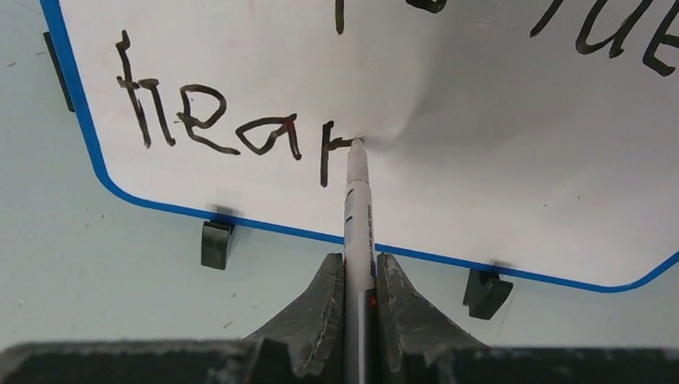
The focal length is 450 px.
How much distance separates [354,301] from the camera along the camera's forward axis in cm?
11.5

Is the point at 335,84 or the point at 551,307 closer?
the point at 335,84

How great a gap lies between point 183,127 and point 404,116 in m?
0.094

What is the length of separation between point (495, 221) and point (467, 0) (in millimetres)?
112

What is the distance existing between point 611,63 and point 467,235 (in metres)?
0.106

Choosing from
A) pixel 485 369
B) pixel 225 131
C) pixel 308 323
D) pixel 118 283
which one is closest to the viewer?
pixel 485 369

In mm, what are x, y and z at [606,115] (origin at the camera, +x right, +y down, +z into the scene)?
(103, -29, 168)

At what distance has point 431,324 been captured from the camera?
8.6 centimetres

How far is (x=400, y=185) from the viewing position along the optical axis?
20.8 cm

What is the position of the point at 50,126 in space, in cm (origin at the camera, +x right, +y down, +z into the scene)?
(-15.8, -3.6, 25.5)

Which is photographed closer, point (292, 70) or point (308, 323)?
point (308, 323)

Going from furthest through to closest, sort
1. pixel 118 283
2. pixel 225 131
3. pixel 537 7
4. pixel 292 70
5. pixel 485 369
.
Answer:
1. pixel 118 283
2. pixel 225 131
3. pixel 292 70
4. pixel 537 7
5. pixel 485 369

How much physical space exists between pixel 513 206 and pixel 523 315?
99 mm

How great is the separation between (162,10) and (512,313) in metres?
0.244

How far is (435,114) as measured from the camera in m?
0.177

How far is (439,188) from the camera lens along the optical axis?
0.207 metres

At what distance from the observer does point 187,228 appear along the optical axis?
0.847 ft

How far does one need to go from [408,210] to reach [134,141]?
0.130 metres

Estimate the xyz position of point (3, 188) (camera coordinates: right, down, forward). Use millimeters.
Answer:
(-181, -1, 252)

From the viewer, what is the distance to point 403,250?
243 mm

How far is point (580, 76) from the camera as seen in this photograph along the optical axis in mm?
158

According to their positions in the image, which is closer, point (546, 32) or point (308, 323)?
point (308, 323)

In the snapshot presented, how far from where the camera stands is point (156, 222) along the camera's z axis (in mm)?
257
